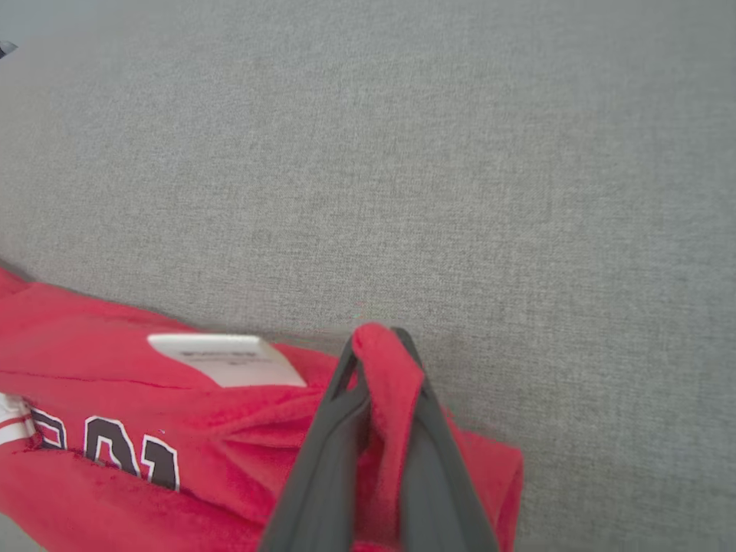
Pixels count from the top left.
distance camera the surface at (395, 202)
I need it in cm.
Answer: 16.4 cm
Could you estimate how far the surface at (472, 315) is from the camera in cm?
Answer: 14.0 cm
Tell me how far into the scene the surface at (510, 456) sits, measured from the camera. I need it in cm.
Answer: 11.7 cm
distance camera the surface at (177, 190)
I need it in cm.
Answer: 21.9 cm
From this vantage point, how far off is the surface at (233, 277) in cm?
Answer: 18.6 cm
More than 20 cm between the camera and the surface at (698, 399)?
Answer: no
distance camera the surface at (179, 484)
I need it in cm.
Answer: 17.0 cm
